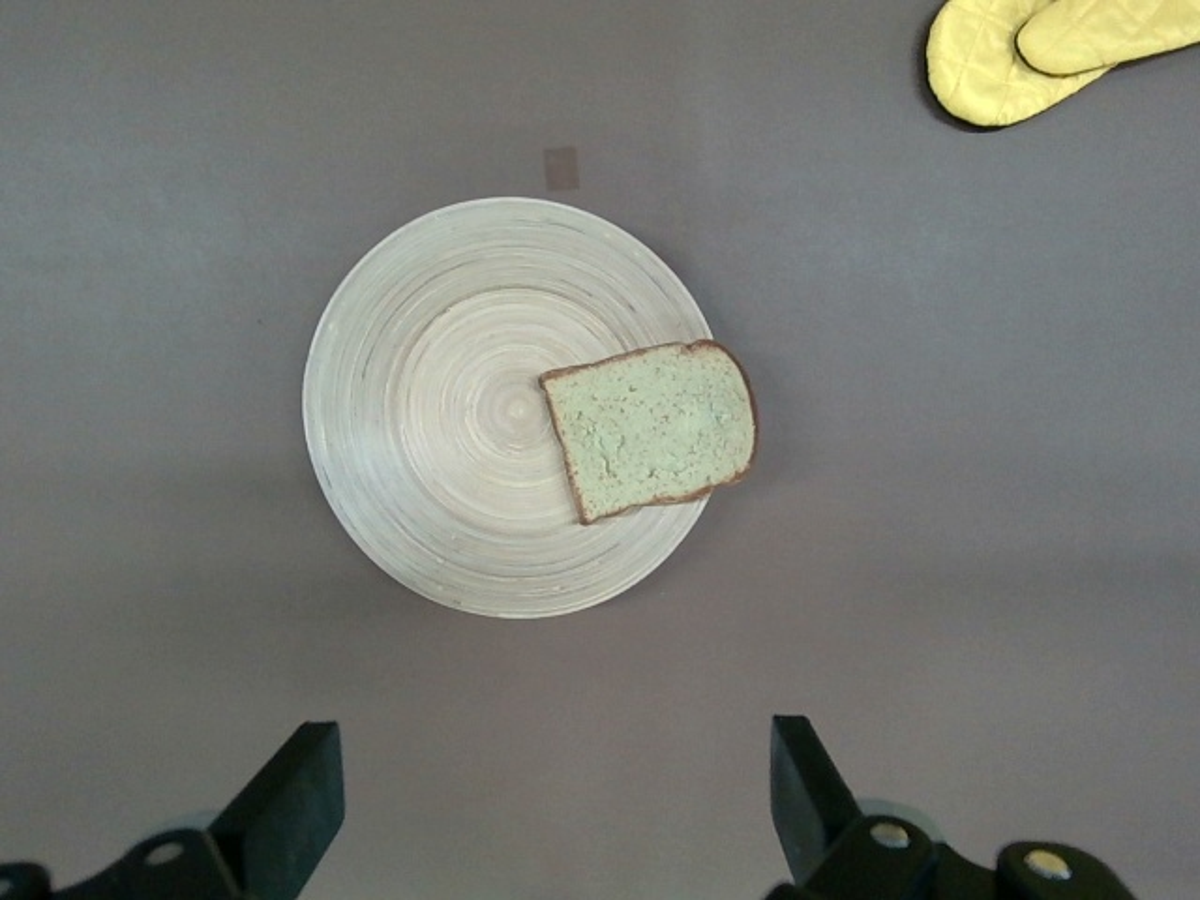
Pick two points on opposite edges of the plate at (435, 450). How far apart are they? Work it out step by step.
True size: about 30.0 cm
Edge pixels: (498, 616), (512, 200)
Apparent size = sqrt((512 - 498)^2 + (616 - 200)^2) = 416 px
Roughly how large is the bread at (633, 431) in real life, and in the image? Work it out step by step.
True size: about 13.9 cm
Edge pixels: (563, 448), (753, 404)
Apparent size = sqrt((753 - 563)^2 + (448 - 404)^2) = 195 px
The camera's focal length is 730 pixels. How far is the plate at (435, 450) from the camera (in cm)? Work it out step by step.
Distance from the camera = focal length * true size / apparent size = 730 * 30.0 / 416 = 52.6 cm
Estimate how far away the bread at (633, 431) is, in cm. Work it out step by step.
Distance from the camera = focal length * true size / apparent size = 730 * 13.9 / 195 = 52.0 cm
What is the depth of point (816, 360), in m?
0.55
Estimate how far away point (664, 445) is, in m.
0.51
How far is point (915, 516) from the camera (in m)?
0.57
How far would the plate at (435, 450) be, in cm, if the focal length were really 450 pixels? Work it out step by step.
Distance from the camera = focal length * true size / apparent size = 450 * 30.0 / 416 = 32.5 cm
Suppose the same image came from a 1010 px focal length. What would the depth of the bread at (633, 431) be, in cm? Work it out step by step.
Distance from the camera = focal length * true size / apparent size = 1010 * 13.9 / 195 = 72.0 cm
